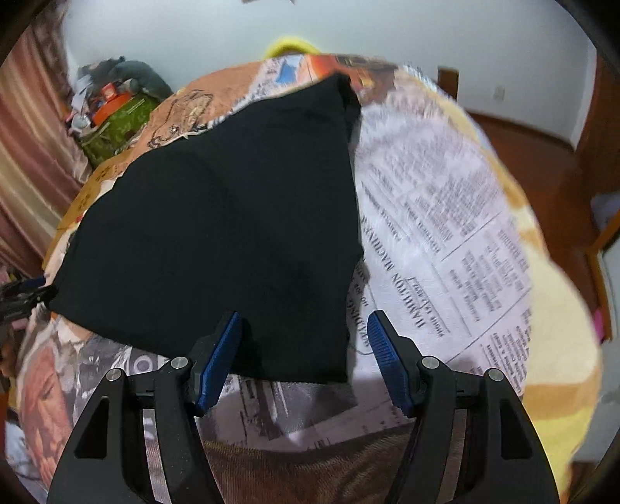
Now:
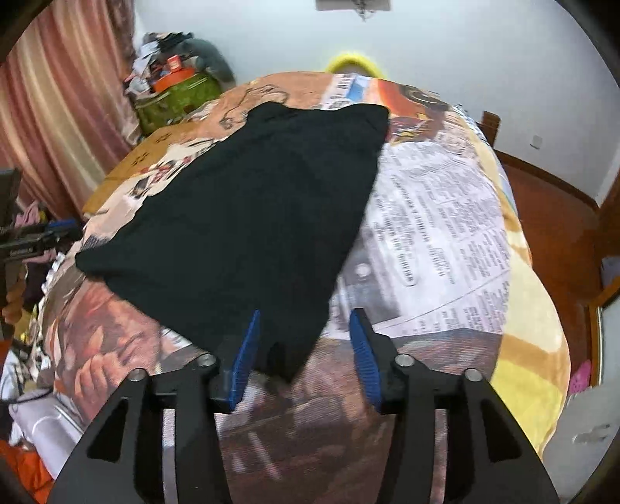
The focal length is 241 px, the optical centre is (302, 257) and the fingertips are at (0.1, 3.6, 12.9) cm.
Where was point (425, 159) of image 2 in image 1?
[376, 129]
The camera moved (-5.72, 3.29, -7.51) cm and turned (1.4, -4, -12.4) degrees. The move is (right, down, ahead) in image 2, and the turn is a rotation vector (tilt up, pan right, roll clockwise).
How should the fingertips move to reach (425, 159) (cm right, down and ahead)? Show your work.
Same point in image 1: (376, 129)
Lens distortion: too large to triangulate
Depth by eye ≈ 26.8 cm
Right of the camera ≈ 16.2 cm
Down from the camera ≈ -12.9 cm
From the fingertips = (right, down, depth) - fingertips = (16.2, -12.9, 26.8) - (0.1, 3.6, 12.9) = (16.1, -16.5, 13.9) cm
Between the fingers? no
